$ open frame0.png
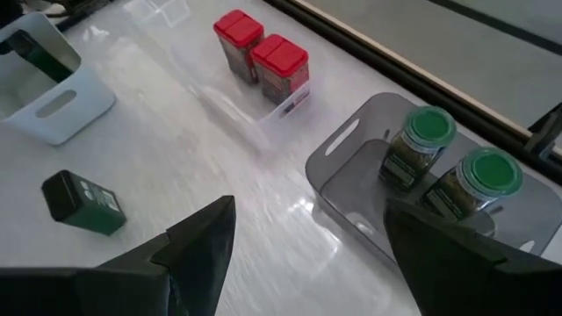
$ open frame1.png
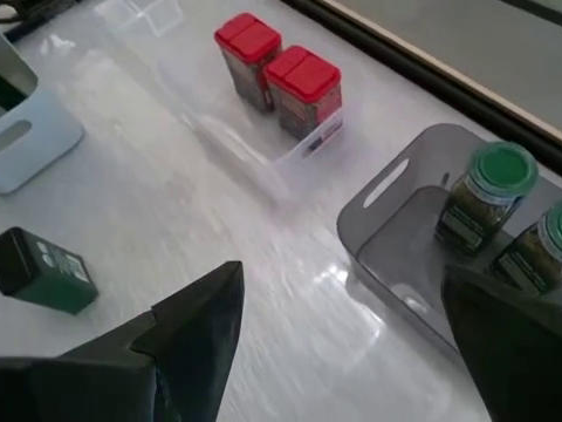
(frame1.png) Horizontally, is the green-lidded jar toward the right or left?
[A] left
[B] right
B
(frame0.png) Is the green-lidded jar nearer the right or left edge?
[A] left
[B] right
B
